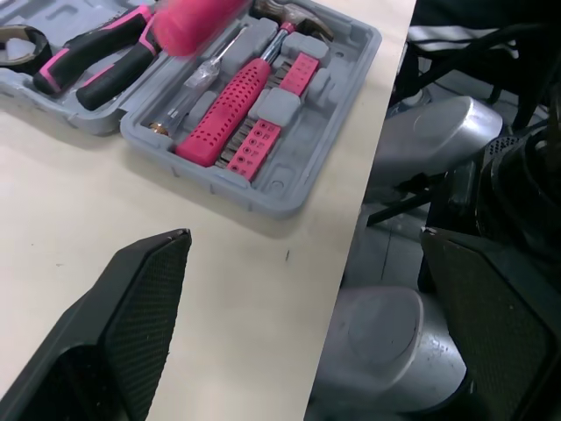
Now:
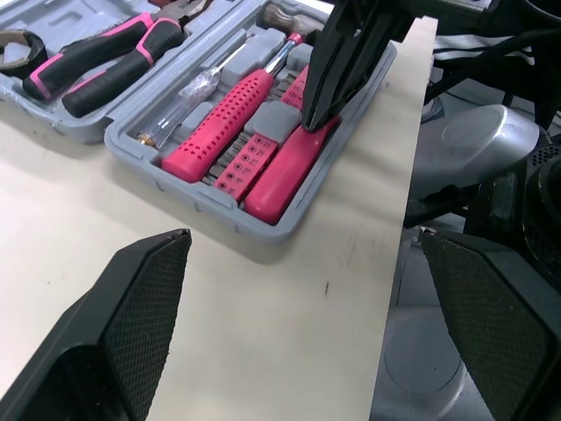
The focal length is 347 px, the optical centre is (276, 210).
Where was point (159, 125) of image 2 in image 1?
[169, 115]
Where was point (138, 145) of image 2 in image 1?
[152, 134]
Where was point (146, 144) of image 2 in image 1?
[160, 133]
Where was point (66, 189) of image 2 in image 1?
[86, 179]
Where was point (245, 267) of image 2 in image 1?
[261, 240]
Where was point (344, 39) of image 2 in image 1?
moved
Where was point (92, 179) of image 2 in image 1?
[110, 168]
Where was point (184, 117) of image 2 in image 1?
[191, 106]
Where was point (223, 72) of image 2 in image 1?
[223, 62]
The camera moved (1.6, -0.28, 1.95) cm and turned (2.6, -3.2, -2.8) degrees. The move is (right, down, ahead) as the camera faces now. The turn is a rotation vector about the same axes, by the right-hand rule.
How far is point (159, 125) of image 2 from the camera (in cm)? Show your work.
In image 1: (169, 115)
Lens distortion: small
Corrected for the turn = (169, 115) rotated by (-2.6, 3.2, 2.8) degrees = (195, 129)
Parallax in x = 195 − 159 = 36 px
Pixels from centre = 195 − 276 = -81 px
Depth = (focal length × move right − pixels from centre × move ahead) ÷ parallax = (347 × 1.6 − (-81) × 1.95) ÷ 36 = (555.2 − (-157.95)) ÷ 36 = 713.15 ÷ 36 = 19.8 cm
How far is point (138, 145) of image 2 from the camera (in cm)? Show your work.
In image 1: (152, 134)
Lens distortion: small
Corrected for the turn = (152, 134) rotated by (-2.6, 3.2, 2.8) degrees = (178, 146)
Parallax in x = 178 − 138 = 40 px
Pixels from centre = 178 − 276 = -98 px
Depth = (focal length × move right − pixels from centre × move ahead) ÷ parallax = (347 × 1.6 − (-98) × 1.95) ÷ 40 = (555.2 − (-191.1)) ÷ 40 = 746.3 ÷ 40 = 18.7 cm
